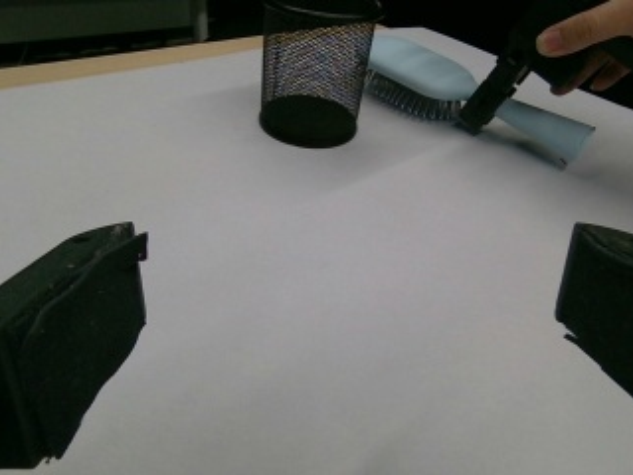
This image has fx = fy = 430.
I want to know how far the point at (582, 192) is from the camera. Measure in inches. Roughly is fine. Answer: about 13 in
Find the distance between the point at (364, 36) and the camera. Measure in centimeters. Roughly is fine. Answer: about 30 cm
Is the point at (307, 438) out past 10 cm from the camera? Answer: yes
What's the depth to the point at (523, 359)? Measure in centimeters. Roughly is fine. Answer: about 21 cm
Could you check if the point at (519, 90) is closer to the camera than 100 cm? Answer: yes
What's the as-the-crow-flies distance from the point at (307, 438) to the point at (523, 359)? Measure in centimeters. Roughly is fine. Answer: about 12 cm
